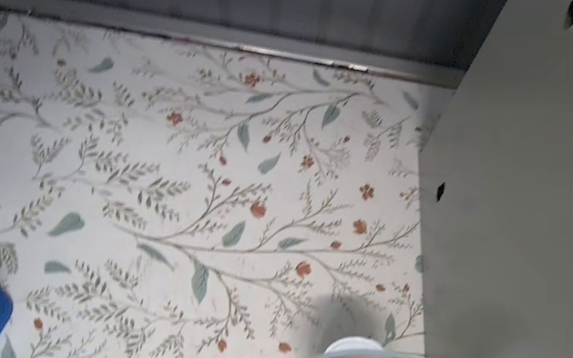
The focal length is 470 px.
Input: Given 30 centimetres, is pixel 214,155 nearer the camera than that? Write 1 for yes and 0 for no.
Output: 0
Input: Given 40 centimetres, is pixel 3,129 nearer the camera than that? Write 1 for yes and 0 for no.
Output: 0
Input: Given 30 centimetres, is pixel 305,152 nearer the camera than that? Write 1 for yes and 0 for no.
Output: 0
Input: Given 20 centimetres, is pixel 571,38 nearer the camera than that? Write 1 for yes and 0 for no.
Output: 0
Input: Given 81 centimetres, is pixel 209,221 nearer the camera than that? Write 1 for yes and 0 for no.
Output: 1
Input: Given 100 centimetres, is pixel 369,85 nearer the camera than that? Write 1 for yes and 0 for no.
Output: 1
